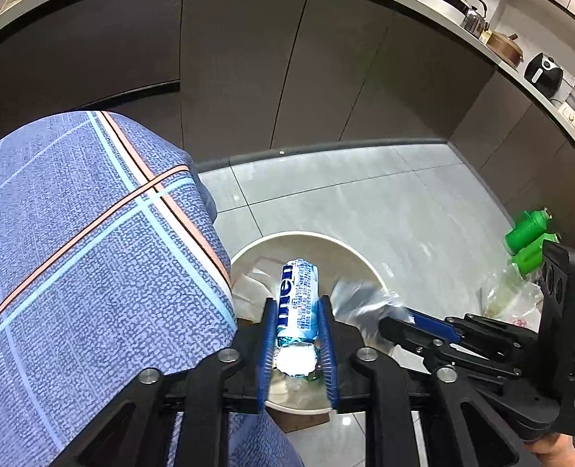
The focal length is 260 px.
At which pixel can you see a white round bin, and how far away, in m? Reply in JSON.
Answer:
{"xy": [359, 263], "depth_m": 0.296}

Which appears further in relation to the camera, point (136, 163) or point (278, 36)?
point (278, 36)

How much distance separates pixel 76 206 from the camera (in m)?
0.153

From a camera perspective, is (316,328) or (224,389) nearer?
(224,389)

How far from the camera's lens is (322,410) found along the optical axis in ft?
0.635

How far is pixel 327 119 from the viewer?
3.179ft

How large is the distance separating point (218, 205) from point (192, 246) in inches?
29.63

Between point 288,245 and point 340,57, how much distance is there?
0.759 meters

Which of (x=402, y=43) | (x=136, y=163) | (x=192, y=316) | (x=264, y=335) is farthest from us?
(x=402, y=43)

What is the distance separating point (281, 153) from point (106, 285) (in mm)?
981

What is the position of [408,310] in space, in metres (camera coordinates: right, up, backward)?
(0.095, -0.059, -0.182)

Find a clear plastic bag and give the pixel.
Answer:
[512, 293]

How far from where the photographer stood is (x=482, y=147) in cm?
126.1

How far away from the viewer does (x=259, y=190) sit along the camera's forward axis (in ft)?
3.105

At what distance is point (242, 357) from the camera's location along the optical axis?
7.5 cm

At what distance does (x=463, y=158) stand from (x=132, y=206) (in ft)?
6.137

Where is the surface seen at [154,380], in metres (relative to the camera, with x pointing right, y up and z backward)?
(-0.040, -0.043, -0.061)

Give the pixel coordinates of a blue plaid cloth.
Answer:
(70, 256)

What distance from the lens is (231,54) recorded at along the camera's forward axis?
1.930 ft

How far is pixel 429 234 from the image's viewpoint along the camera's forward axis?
1013 millimetres
